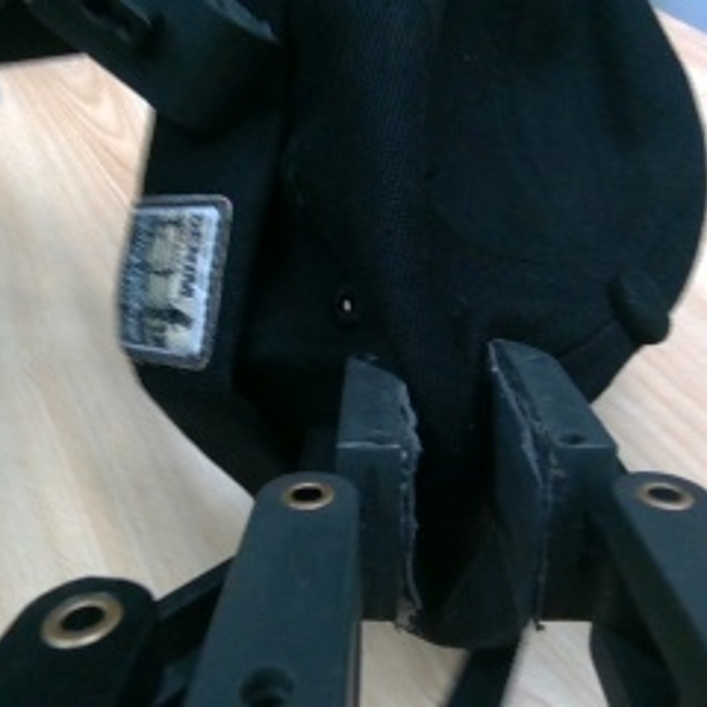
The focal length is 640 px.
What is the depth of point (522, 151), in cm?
11.9
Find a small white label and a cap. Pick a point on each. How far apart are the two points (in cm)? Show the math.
Small white label: pixel (175, 278), depth ≈ 10.8 cm
Cap: pixel (475, 178), depth ≈ 11.1 cm
Difference in the image plane ≈ 5.4 cm
Depth difference = 11.1 − 10.8 = 0.3 cm
Straight-line distance = √(difference in the image plane² + depth difference²) = √(5.4² + 0.3²) = 5.4 cm
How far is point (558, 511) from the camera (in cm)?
7.6
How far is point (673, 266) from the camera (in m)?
0.138
